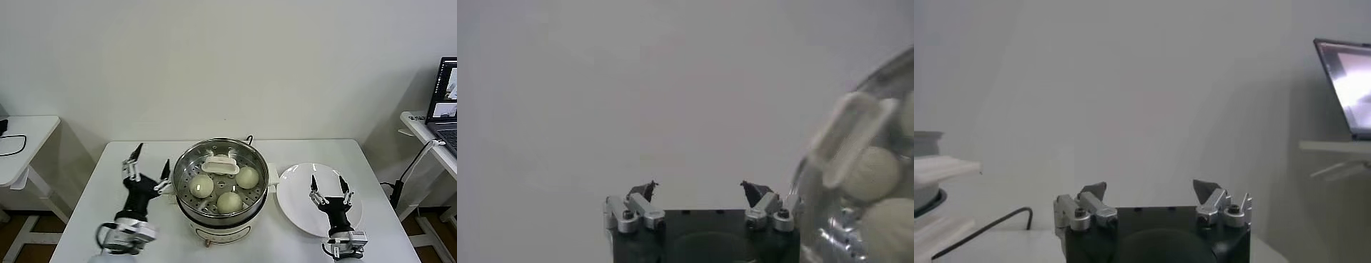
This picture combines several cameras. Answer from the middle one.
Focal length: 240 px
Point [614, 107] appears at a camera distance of 49 centimeters.
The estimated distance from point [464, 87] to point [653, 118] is 41 centimeters.
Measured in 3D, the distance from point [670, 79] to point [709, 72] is 8 centimeters.
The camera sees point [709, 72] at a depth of 48 centimeters.
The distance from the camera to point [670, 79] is 48 centimeters.
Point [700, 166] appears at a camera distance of 47 centimeters.
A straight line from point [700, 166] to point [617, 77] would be 25 centimeters long.
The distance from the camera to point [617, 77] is 49 centimeters.
